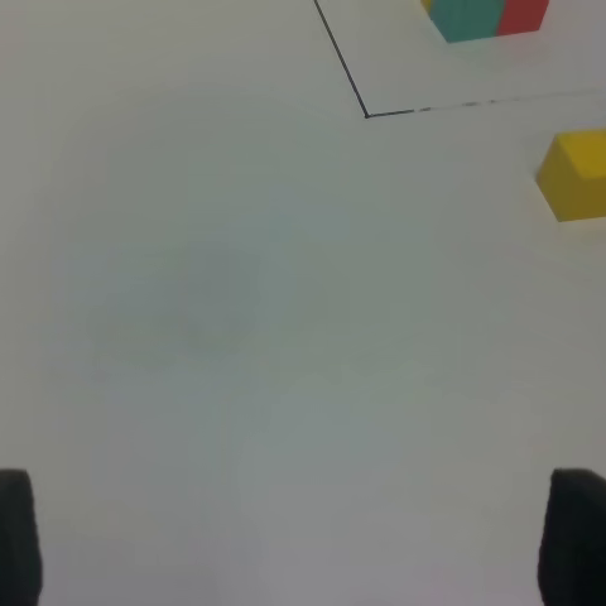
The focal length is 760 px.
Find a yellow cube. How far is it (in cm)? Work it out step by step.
Location: (590, 171)
Opposite edges: (583, 132), (592, 217)
Span in the image = √((592 - 583)² + (217 - 132)²) = 85 px
Physical span ≈ 5.3 cm
Distance = focal length · physical span / span in the image = 760 · 5.3 / 85 = 47.4 cm
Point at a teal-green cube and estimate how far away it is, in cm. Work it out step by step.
Location: (463, 25)
Opposite edges: (433, 21), (499, 21)
Span in the image = 499 - 433 = 66 px
Physical span ≈ 4.9 cm
Distance = focal length · physical span / span in the image = 760 · 4.9 / 66 = 56.4 cm
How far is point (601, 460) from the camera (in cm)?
39.3
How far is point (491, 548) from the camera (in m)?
0.364
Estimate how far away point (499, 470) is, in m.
0.387
